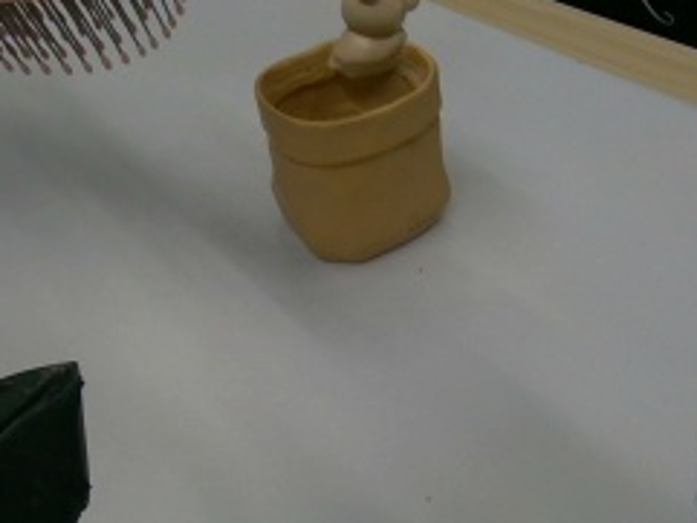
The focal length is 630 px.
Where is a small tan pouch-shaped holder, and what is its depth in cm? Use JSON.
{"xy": [354, 125], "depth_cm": 24.2}
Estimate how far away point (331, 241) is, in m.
0.286
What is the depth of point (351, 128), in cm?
24.3
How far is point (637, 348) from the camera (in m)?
0.256
